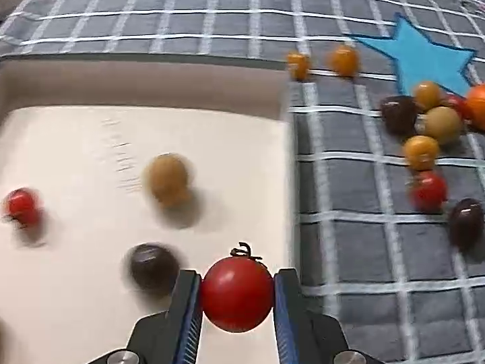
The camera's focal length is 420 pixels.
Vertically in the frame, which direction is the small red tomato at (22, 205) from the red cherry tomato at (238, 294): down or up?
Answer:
up
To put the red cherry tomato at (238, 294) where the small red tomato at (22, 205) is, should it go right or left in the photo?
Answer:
left
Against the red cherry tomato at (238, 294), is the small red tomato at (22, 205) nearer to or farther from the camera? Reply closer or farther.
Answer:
farther
